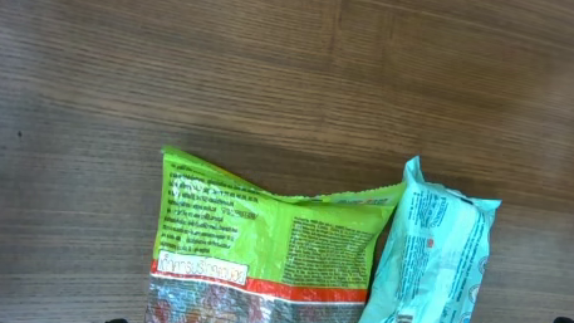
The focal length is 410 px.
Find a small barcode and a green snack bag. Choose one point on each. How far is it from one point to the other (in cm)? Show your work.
Small barcode: pixel (405, 319), depth ≈ 24.5 cm
Green snack bag: pixel (261, 258), depth ≈ 22.9 cm
Difference in the image plane ≈ 9.2 cm
Depth difference = 24.5 - 22.9 = 1.6 cm
Distance = √(difference in the image plane² + depth difference²) = √(9.2² + 1.6²) = 9.3 cm
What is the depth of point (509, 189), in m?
0.30
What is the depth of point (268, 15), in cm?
25.3
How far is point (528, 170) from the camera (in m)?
0.31
